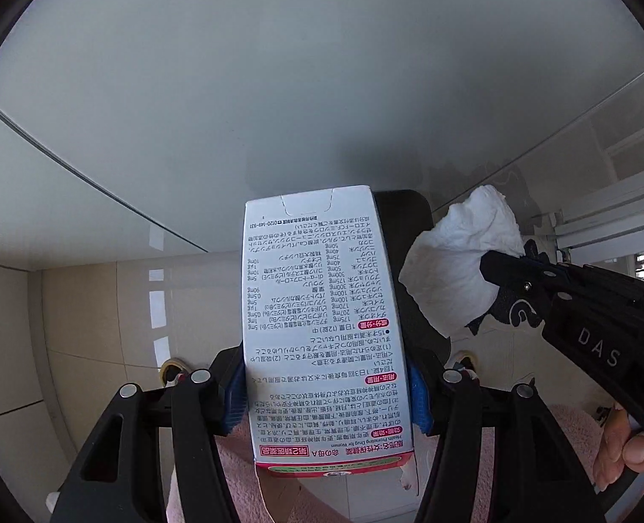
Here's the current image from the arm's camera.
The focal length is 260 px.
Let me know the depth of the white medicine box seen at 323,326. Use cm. Roughly 8.6 cm.
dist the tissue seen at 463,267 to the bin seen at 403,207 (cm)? Somewhere around 17.0 cm.
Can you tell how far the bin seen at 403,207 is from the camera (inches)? Around 11.6 in.
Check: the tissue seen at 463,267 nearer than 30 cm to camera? Yep
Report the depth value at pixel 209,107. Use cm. That's 11.6 cm.
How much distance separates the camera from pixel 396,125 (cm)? Pixel 396,125 sits about 15.1 cm away.
